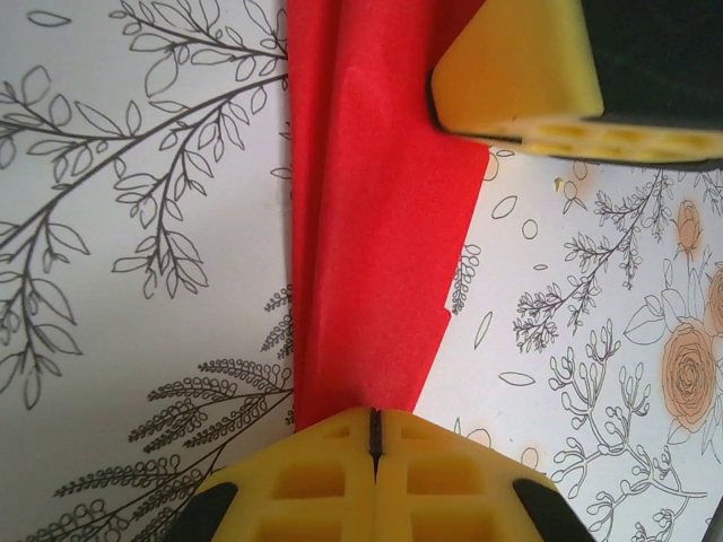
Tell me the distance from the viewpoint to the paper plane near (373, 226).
Around 0.10 m.
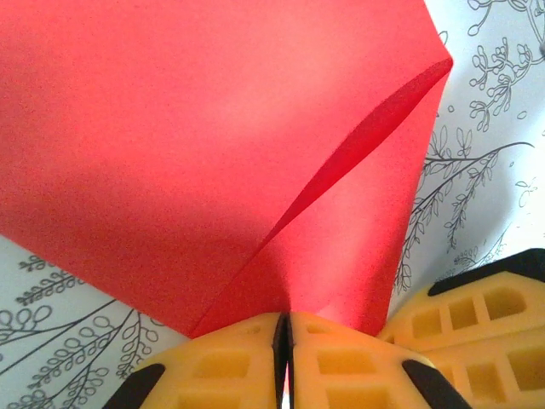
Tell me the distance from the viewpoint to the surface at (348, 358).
Around 0.07 m.
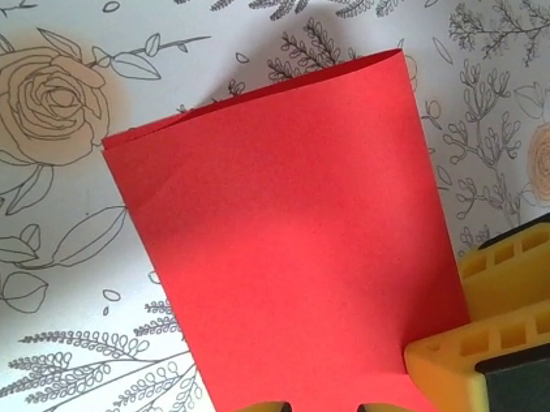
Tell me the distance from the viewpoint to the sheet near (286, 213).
Around 0.15 m.
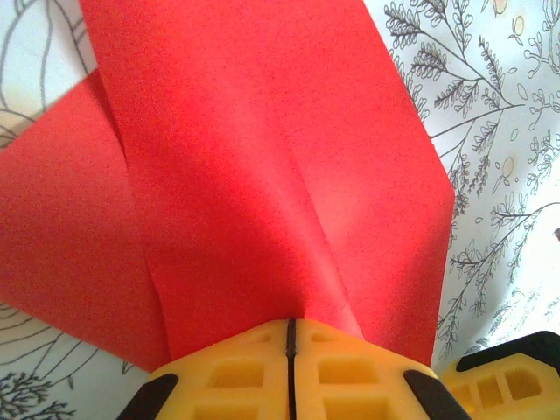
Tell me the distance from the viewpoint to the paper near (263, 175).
Around 0.08 m.
